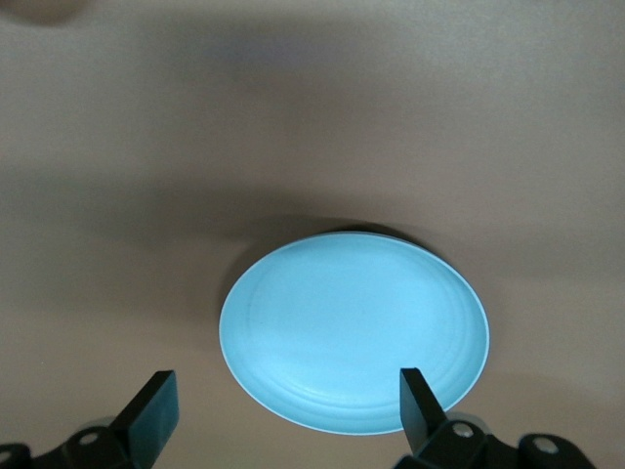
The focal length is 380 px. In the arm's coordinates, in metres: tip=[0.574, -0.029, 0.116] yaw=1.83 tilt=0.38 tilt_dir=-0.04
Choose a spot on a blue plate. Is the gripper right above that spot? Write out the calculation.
Blue plate: at (339, 310)
Going straight down, the gripper lands at: (316, 246)
Gap right in the picture ≈ 0.017 m
Gap up in the picture ≈ -0.058 m
Picture right, in the arm's axes = (cos(yaw), sin(yaw)) = (cos(1.83), sin(1.83)) = (-0.256, 0.967)
Picture up, in the arm's axes = (-sin(yaw), cos(yaw)) = (-0.967, -0.256)
Move = gap right * picture right + gap up * picture up = 0.017 * (-0.256, 0.967) + (-0.058) * (-0.967, -0.256) = (0.052, 0.031) m
Goal = tip + move = (0.574, -0.029) + (0.052, 0.031) = (0.626, 0.002) m
Distance to move = sqrt(0.052^2 + 0.031^2) = 0.061 m
Lined up (within 0.02 m)? 0.061 >= 0.02, so no
